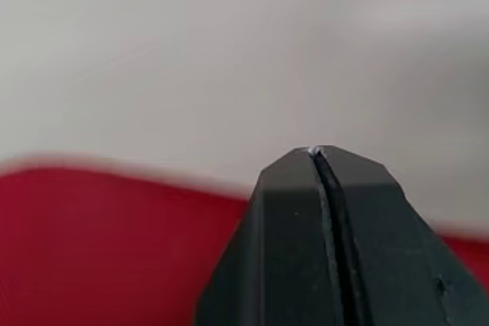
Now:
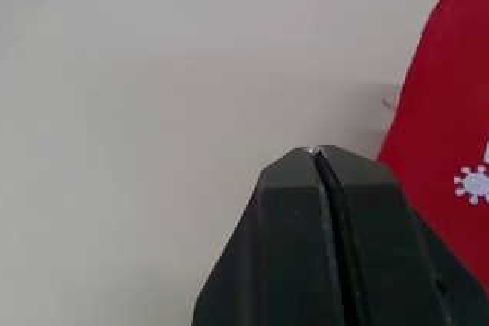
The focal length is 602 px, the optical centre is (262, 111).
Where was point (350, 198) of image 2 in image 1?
on the gripper
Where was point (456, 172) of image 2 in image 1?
out of view
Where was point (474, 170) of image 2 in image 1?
out of view
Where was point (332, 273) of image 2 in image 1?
on the gripper
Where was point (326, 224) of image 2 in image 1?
on the gripper
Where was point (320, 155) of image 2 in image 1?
on the gripper
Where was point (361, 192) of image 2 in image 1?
on the gripper
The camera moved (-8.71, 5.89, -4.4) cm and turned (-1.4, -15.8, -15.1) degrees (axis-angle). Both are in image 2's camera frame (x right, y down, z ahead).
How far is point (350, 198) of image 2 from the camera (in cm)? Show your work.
Same point in image 1: it moves with the camera, so can't triangulate
Depth ≈ 7.2 cm
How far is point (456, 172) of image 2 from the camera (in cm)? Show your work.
Same point in image 1: out of view, so can't triangulate
Depth ≈ 14.2 cm
